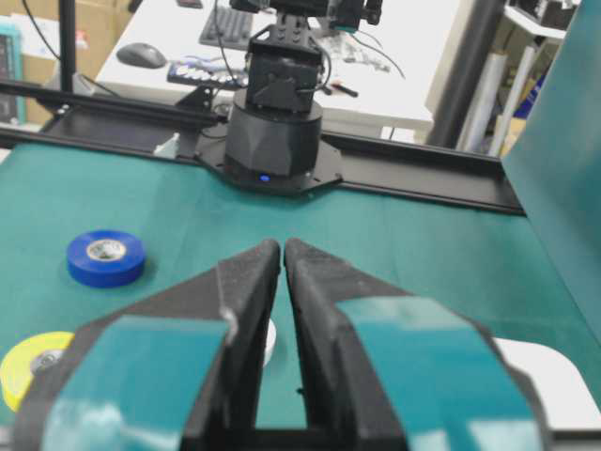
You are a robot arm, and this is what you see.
How far does the camera sit from point (357, 94)? In mm, please. Tell me briefly.
=> The z-distance from the camera to point (357, 94) is 1432 millimetres.
Compare point (563, 246) with point (389, 69): which one is closer to the camera? Tell me briefly.
=> Between point (563, 246) and point (389, 69), the lens is nearest to point (563, 246).
Point (57, 422) is how far from the camera? In mm, please. Tell me briefly.
=> Looking through the camera, point (57, 422) is about 77 millimetres away.
Point (357, 94) and point (389, 69): distance? In mm, please. Tell me briefly.
=> The straight-line distance between point (357, 94) and point (389, 69) is 287 millimetres.
Of point (185, 221) and point (37, 340), which has the smaller depth? Tell me briefly.
=> Depth-wise, of point (185, 221) and point (37, 340), the nearer is point (37, 340).
Could you estimate how far point (123, 210) is from the camera? In mm, please. Tell me briefly.
=> The camera sees point (123, 210) at a depth of 705 millimetres.
